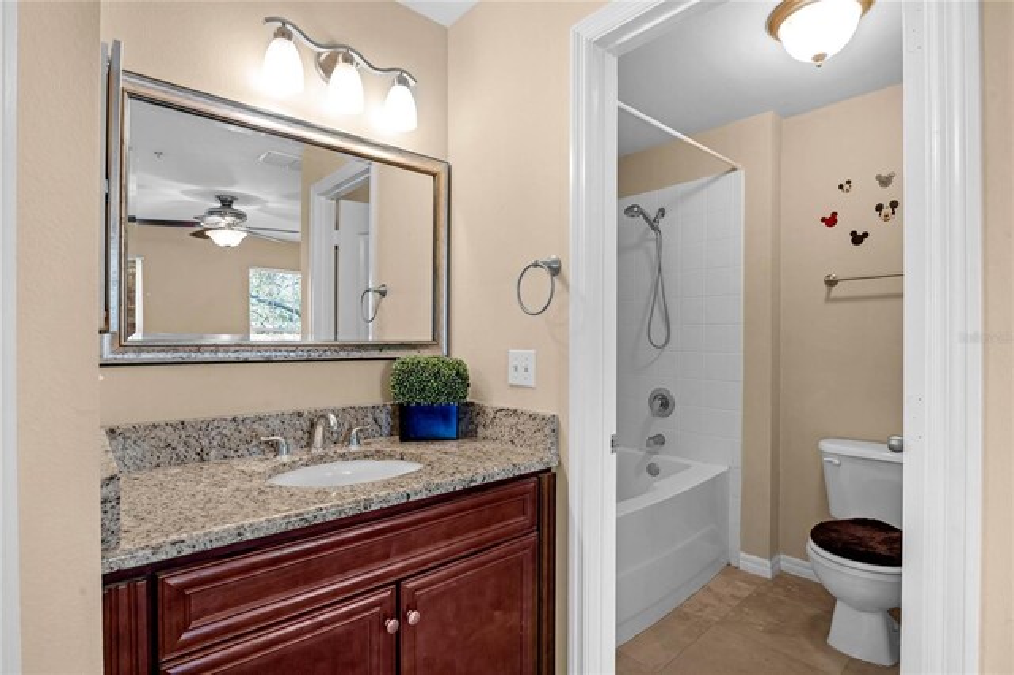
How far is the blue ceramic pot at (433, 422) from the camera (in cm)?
168.8
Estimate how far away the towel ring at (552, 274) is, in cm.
155.1
